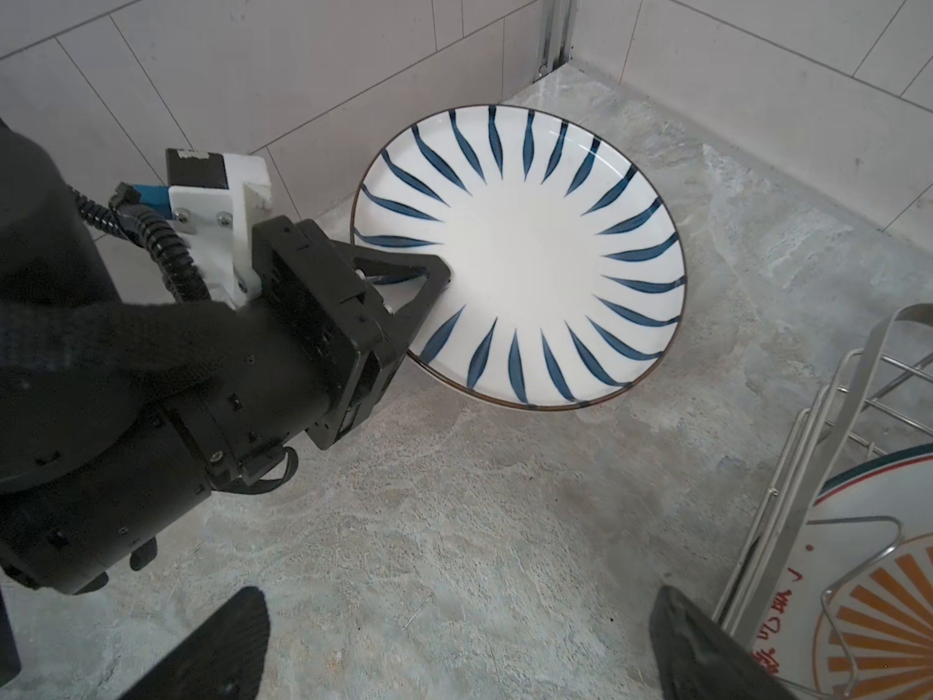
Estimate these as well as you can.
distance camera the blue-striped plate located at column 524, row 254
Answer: About 282 millimetres.
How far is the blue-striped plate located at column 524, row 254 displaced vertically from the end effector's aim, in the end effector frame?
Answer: 26 millimetres up.
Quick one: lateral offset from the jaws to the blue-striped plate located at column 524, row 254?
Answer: 55 millimetres right.
